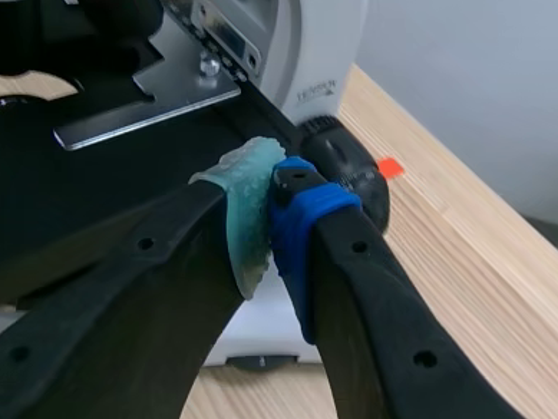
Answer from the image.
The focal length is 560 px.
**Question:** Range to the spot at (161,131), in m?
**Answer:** 0.194 metres.

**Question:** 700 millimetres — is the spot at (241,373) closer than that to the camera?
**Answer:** Yes.

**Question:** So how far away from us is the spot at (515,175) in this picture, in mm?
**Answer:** 1348 millimetres.

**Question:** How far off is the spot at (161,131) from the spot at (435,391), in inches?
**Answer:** 5.9 inches.

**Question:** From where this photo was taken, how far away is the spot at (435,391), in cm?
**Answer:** 6.3 centimetres.

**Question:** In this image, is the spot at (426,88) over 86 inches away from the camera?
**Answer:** No.

